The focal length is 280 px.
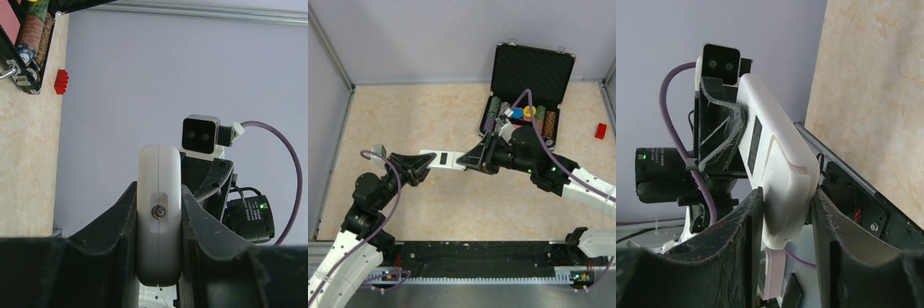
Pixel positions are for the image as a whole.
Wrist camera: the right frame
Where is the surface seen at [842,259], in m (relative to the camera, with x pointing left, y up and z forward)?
(-0.017, -0.024, 0.062)

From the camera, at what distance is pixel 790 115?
0.761 metres

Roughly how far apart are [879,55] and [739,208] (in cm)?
43.6

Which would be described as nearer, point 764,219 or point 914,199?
point 764,219

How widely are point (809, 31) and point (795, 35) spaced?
0.037 meters

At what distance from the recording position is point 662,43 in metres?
0.595

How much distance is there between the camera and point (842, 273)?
0.058m

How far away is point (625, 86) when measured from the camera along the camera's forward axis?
611 millimetres

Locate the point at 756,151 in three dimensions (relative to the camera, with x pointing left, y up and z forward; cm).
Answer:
(0.8, 0.1, 17.4)

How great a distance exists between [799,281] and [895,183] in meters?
0.466

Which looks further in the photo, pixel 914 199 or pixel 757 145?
pixel 914 199

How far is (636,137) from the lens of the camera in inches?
26.06

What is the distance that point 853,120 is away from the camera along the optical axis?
1.727 ft

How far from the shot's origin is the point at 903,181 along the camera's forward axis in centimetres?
40.9

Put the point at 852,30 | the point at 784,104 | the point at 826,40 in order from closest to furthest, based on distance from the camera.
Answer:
the point at 852,30 < the point at 826,40 < the point at 784,104

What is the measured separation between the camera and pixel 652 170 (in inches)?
12.41

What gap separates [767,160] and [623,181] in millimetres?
650

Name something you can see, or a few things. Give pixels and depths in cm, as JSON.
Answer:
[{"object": "remote control", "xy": [774, 161], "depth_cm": 14.4}]
